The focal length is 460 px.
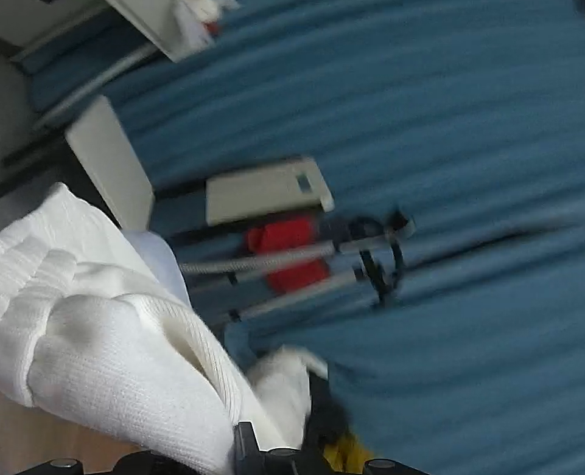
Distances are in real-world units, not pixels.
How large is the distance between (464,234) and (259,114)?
87.9 centimetres

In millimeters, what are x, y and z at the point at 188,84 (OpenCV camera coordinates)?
(-369, -589, 1627)

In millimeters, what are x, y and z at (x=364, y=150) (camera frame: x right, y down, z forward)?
(265, -323, 1648)

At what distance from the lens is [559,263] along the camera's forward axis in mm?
1661

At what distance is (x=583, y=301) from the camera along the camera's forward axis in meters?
1.66

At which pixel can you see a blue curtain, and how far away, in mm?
(431, 112), 1638 mm

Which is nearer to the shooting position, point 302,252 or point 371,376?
point 302,252

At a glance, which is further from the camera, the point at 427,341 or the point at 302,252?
the point at 427,341

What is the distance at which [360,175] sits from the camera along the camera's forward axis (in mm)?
1655

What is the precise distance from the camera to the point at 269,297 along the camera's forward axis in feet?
5.32

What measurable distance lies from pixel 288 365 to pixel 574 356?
50.45 inches

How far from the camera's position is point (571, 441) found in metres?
1.68

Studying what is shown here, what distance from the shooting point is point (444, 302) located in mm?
1673

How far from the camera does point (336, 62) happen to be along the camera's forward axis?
1630 millimetres

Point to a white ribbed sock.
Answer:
(72, 325)

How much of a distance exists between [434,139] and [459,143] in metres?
0.10

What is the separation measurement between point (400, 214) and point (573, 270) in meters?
0.88

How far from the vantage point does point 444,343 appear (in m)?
1.68
